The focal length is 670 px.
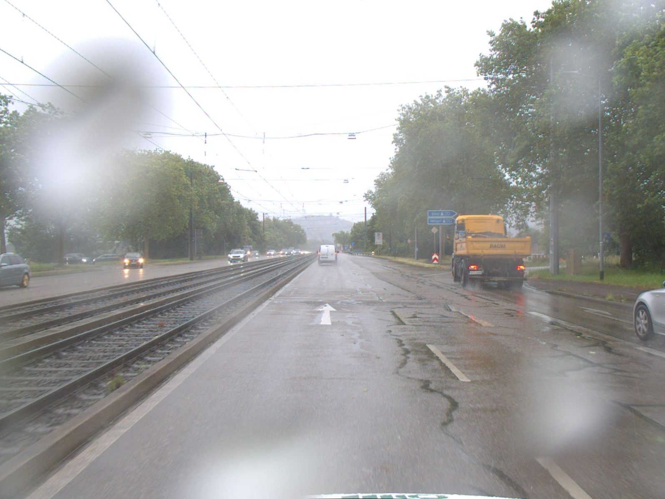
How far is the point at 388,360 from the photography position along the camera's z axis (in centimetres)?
940

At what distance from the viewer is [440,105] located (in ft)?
214

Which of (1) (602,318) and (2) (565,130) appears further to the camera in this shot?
(2) (565,130)

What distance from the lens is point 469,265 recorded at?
26.2 meters

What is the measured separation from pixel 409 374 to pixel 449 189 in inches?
2321

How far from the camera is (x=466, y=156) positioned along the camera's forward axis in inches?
2534

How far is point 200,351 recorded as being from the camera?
32.4 ft

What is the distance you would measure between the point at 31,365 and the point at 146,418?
4.76 metres

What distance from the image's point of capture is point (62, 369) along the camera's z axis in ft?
32.5

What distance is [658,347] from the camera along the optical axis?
10.4 metres

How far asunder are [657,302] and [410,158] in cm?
5456

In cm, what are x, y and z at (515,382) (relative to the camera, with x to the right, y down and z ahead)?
(213, 148, 774)

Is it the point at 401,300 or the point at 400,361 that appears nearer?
the point at 400,361

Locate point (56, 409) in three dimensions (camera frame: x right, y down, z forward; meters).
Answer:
(-2.84, 1.57, 7.05)

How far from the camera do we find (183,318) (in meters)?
16.8

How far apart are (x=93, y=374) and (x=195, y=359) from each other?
1399mm

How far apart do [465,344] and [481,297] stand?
1090cm

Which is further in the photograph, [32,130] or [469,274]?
[32,130]

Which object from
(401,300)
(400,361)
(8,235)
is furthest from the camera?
(8,235)

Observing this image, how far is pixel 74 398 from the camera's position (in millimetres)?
7621

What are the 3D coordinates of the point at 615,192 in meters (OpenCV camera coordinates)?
(13.11, -2.50, 30.57)

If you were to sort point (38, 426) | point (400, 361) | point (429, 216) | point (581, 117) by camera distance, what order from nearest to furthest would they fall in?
point (38, 426), point (400, 361), point (581, 117), point (429, 216)

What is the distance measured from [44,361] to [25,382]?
1.45 metres
